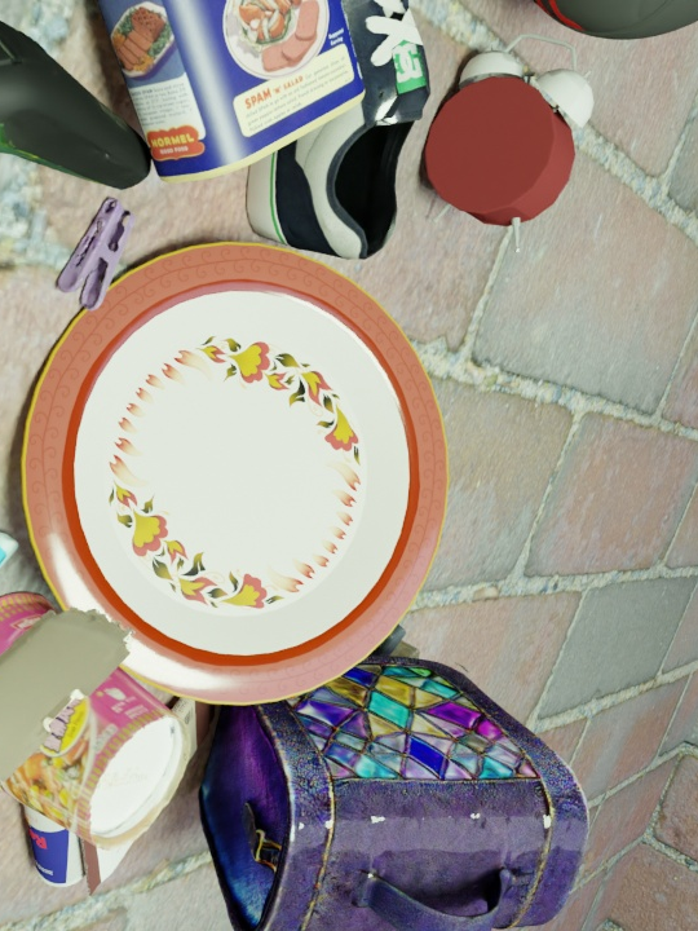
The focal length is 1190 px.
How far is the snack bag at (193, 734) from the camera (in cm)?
73.6
